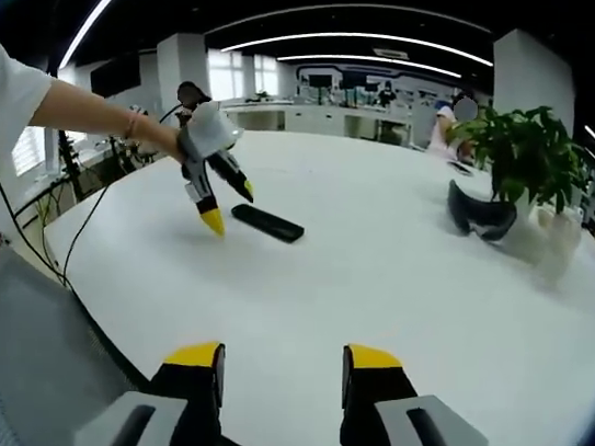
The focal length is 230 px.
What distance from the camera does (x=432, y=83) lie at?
151.72 inches

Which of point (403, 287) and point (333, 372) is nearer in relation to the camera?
point (333, 372)

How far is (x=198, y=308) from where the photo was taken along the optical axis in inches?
9.83

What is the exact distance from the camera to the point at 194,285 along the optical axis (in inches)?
11.09

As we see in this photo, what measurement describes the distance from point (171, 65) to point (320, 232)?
144.00 inches

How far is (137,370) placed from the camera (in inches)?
6.55

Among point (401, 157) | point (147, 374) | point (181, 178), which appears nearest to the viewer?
point (147, 374)

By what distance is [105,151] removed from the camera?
1386mm

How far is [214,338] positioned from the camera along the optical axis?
0.22 meters

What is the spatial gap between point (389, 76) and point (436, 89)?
44.60 inches

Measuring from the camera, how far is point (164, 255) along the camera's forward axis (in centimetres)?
32.8

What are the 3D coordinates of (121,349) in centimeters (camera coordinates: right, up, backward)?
(-20.4, -14.7, -18.1)

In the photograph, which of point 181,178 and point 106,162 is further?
point 106,162

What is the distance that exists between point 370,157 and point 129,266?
0.78 metres

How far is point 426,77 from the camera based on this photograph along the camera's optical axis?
12.550 ft

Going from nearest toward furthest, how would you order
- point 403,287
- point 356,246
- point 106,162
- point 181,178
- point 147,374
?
point 147,374 < point 403,287 < point 356,246 < point 181,178 < point 106,162

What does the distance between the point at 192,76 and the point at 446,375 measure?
12.912 feet

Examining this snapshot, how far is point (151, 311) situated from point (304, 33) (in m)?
4.84

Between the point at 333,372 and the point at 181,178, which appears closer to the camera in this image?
the point at 333,372

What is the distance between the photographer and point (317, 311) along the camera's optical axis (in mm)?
255

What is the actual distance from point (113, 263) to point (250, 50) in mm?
5685

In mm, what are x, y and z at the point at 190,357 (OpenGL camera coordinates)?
(-46, -59, -81)

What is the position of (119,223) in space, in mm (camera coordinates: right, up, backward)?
(-402, 4, -413)
